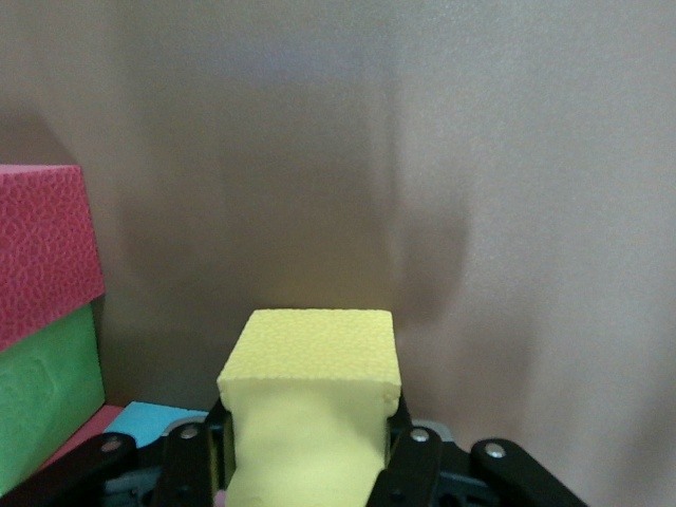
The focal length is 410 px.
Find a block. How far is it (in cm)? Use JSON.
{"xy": [50, 269], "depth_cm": 15.9}
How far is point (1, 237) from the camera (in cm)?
13.9
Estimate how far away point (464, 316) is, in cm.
17.2
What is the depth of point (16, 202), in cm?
14.4
